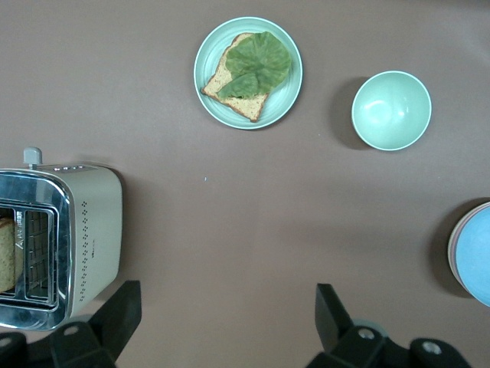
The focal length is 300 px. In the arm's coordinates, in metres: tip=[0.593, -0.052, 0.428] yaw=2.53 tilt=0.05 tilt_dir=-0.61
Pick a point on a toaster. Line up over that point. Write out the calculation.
Toaster: at (62, 210)
Where the gripper would land: (252, 199)
Offset right in the picture ≈ -0.273 m
Offset up in the picture ≈ 0.010 m (measured parallel to the ground, though from here the point appears below the landing spot)
Picture right, in the arm's axes = (cos(yaw), sin(yaw)) = (cos(2.53), sin(2.53)) = (-0.819, 0.574)
Picture up, in the arm's axes = (-sin(yaw), cos(yaw)) = (-0.574, -0.819)
Move = offset right · picture right + offset up · picture up = -0.273 · (-0.819, 0.574) + 0.010 · (-0.574, -0.819) = (0.218, -0.165) m
New position = tip + move = (0.593, -0.052) + (0.218, -0.165) = (0.811, -0.217) m
Length of the move = √(0.218² + (-0.165)²) = 0.273 m
Lined up before the move (within 0.02 m)? 0.273 ≥ 0.02, so no
